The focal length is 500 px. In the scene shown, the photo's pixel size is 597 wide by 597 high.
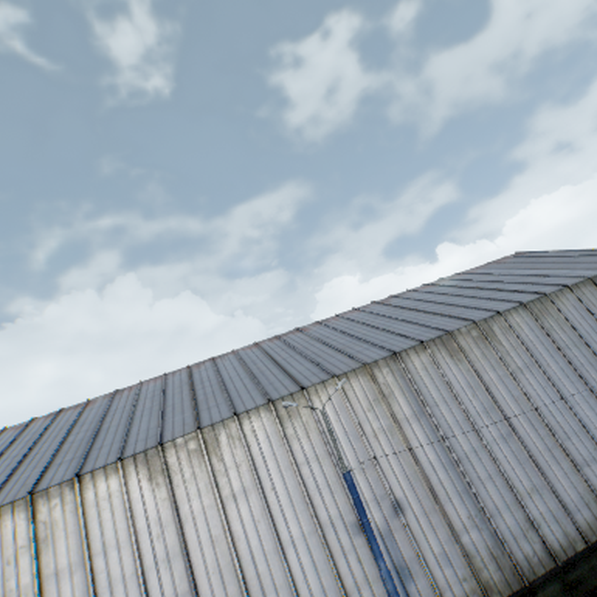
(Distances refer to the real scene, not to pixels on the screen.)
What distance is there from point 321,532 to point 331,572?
50.0 inches

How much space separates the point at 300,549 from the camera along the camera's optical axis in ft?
57.6

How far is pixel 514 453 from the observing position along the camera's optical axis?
19.2 meters

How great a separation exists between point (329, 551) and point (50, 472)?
11.1 meters

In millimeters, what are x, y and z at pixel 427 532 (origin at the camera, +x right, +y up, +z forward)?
(4692, -8405, 17674)

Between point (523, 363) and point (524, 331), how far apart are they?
178 cm

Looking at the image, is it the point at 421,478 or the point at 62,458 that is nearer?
the point at 421,478

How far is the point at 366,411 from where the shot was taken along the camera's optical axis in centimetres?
2030

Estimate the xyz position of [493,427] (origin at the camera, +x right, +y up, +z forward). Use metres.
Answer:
(8.10, -5.35, 19.78)

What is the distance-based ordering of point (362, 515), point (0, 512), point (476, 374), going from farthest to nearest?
point (476, 374) → point (0, 512) → point (362, 515)

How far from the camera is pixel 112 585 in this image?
17.2 m

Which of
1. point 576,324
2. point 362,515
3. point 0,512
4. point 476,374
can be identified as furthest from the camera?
point 576,324

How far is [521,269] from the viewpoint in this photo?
3121cm

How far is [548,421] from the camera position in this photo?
65.2ft

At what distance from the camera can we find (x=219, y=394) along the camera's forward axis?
78.6 feet

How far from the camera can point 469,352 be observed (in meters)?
21.7

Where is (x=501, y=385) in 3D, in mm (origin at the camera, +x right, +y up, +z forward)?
(8900, -3843, 20809)

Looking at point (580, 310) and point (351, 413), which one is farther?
point (580, 310)

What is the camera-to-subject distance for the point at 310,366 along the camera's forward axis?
23818mm

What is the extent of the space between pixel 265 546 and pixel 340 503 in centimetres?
290

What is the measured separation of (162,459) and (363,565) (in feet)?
26.7

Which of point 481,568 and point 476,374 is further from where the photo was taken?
point 476,374

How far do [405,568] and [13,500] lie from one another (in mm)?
13775
